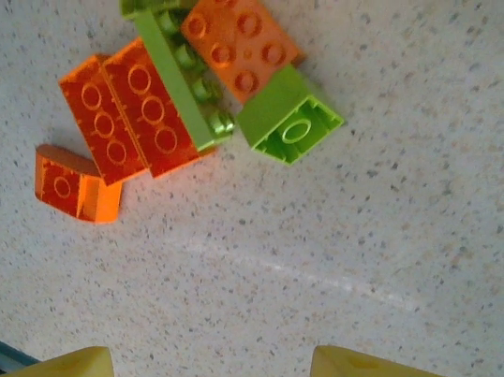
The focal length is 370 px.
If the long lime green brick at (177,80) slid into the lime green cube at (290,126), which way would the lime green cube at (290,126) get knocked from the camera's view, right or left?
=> Right
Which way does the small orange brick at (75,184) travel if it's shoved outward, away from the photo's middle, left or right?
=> Left
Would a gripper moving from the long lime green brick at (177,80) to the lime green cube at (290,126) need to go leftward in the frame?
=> No
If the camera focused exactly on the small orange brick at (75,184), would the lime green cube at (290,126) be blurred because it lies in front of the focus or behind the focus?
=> In front of the focus
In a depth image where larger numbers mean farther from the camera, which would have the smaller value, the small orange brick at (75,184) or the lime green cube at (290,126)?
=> The lime green cube
